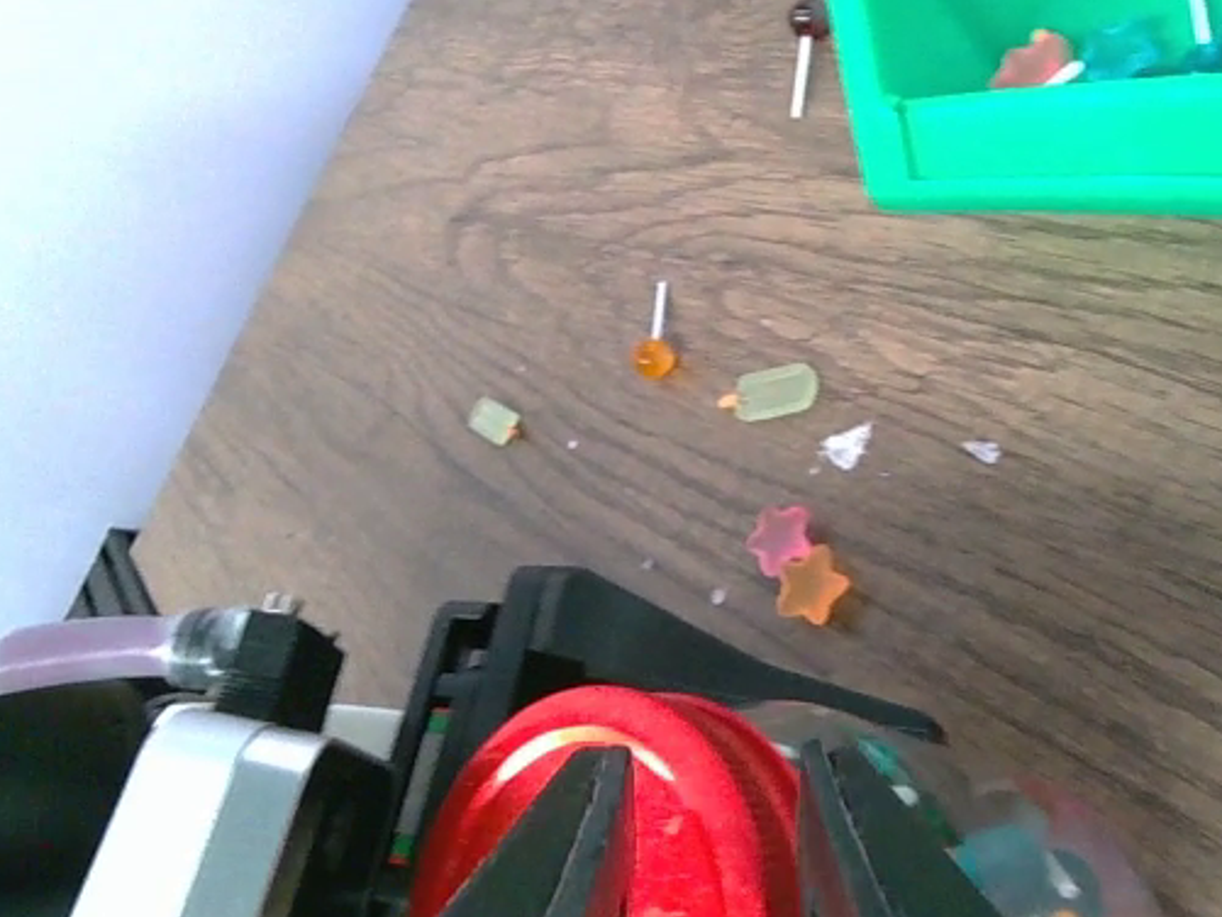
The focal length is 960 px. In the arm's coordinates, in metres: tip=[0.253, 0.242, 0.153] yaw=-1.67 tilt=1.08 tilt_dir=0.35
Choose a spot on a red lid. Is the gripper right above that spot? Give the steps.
Red lid: pixel (706, 788)
Spot straight below the gripper: (1054, 863)
Error right in the image ≈ -0.007 m
Error up in the image ≈ 0.003 m
Image right, in the arm's axes = (cos(yaw), sin(yaw)) = (cos(-1.67), sin(-1.67)) = (-0.099, -0.995)
Image up, in the arm's axes = (-sin(yaw), cos(yaw)) = (0.995, -0.099)
Move = error right * image right + error up * image up = -0.007 * (-0.099, -0.995) + 0.003 * (0.995, -0.099) = (0.004, 0.007) m
New position = tip + move = (0.253, 0.242) + (0.004, 0.007) = (0.257, 0.249) m
Length of the move = sqrt(0.004^2 + 0.007^2) = 0.008 m
Lined up (within 0.02 m)? 0.008 < 0.02, so yes
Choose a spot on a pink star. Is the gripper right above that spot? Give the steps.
Pink star: pixel (781, 542)
Spot straight below the gripper: (1054, 863)
Error right in the image ≈ -0.082 m
Error up in the image ≈ 0.093 m
Image right, in the arm's axes = (cos(yaw), sin(yaw)) = (cos(-1.67), sin(-1.67)) = (-0.099, -0.995)
Image up, in the arm's axes = (-sin(yaw), cos(yaw)) = (0.995, -0.099)
Move = error right * image right + error up * image up = -0.082 * (-0.099, -0.995) + 0.093 * (0.995, -0.099) = (0.101, 0.072) m
New position = tip + move = (0.253, 0.242) + (0.101, 0.072) = (0.354, 0.314) m
Length of the move = sqrt(0.101^2 + 0.072^2) = 0.124 m
Lined up (within 0.02 m)? 0.124 >= 0.02, so no
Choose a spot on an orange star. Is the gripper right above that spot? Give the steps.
Orange star: pixel (813, 586)
Spot straight below the gripper: (1054, 863)
Error right in the image ≈ -0.071 m
Error up in the image ≈ 0.077 m
Image right, in the arm's axes = (cos(yaw), sin(yaw)) = (cos(-1.67), sin(-1.67)) = (-0.099, -0.995)
Image up, in the arm's axes = (-sin(yaw), cos(yaw)) = (0.995, -0.099)
Move = error right * image right + error up * image up = -0.071 * (-0.099, -0.995) + 0.077 * (0.995, -0.099) = (0.084, 0.063) m
New position = tip + move = (0.253, 0.242) + (0.084, 0.063) = (0.337, 0.305) m
Length of the move = sqrt(0.084^2 + 0.063^2) = 0.105 m
Lined up (within 0.02 m)? 0.105 >= 0.02, so no
